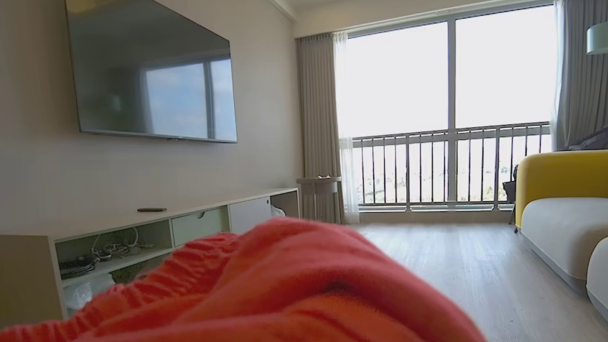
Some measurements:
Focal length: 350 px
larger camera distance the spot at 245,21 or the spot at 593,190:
spot at 245,21
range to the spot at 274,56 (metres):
3.31
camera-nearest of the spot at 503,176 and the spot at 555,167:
spot at 555,167
